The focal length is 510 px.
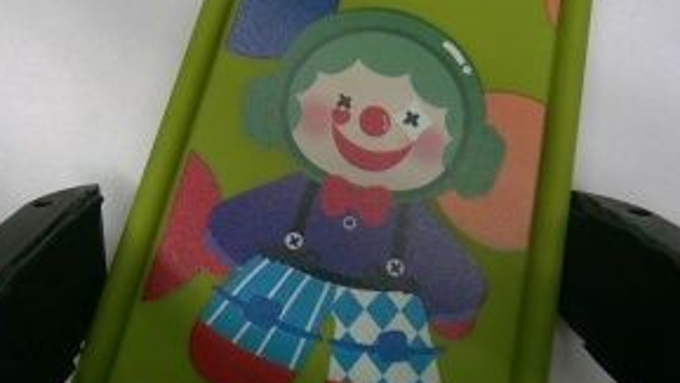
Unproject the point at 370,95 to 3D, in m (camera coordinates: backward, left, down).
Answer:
(-0.099, -0.006, -0.019)

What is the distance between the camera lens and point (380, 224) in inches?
3.66

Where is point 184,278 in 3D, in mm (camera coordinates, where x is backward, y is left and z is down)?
(-87, 27, 15)

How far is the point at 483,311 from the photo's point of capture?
9.1 cm

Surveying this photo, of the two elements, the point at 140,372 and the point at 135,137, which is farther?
the point at 135,137

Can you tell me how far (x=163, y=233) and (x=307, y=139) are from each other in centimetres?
3.1

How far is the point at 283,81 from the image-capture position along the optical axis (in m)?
0.098

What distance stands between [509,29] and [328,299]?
6.4 centimetres

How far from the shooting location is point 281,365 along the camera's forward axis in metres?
0.086

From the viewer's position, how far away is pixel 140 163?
0.333 feet

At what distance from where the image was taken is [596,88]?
0.380 feet

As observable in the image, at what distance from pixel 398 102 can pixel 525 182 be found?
0.027 meters

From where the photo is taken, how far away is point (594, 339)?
0.272ft

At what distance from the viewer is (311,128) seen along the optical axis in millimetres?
96

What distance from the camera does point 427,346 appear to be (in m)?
0.089

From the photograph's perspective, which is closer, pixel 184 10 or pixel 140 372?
pixel 140 372

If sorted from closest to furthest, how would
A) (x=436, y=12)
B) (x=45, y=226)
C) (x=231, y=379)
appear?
(x=45, y=226)
(x=231, y=379)
(x=436, y=12)

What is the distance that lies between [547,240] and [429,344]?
0.027 m

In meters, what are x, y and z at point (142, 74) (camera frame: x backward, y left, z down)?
(-0.106, 0.043, -0.026)

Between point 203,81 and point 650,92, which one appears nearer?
point 203,81

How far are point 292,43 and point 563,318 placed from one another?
0.229 ft

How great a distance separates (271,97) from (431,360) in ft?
0.179

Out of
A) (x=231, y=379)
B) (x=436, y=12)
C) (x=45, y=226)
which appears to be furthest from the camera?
(x=436, y=12)
